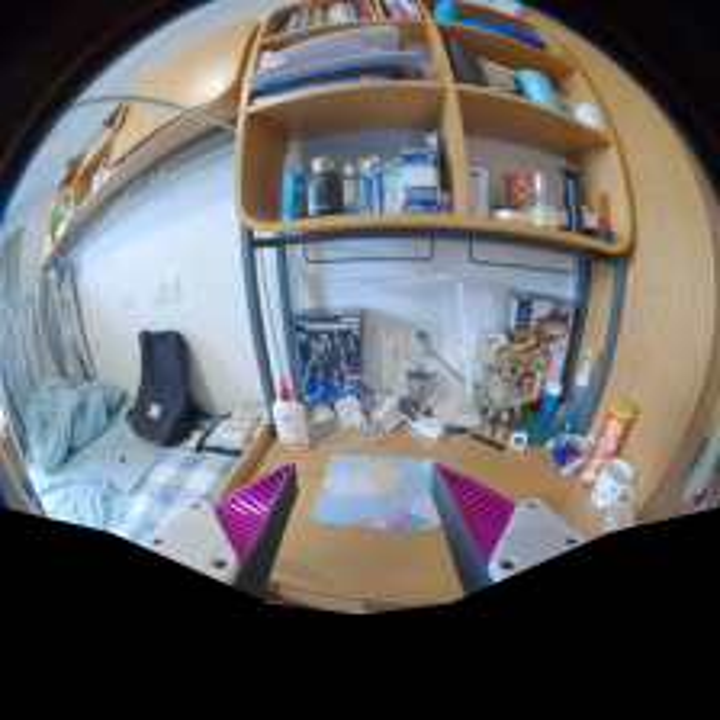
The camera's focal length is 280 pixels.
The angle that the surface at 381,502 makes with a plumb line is 90 deg.
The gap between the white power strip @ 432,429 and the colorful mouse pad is 70 millimeters.
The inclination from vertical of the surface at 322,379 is 0 deg.
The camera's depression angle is 24 deg.
